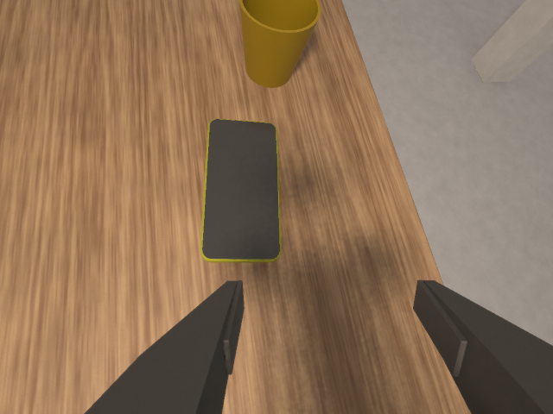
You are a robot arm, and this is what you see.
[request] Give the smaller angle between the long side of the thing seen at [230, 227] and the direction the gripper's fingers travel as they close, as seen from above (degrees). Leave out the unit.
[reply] 88
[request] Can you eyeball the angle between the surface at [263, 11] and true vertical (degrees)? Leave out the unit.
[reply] 9
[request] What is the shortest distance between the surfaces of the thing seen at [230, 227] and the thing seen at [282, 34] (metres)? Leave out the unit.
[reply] 0.05
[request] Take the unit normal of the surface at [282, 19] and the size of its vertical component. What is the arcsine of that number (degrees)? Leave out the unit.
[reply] 9
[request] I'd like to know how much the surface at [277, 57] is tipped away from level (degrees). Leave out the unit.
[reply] 82
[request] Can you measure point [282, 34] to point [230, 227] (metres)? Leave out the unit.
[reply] 0.19
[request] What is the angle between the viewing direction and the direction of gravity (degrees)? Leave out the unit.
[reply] 23
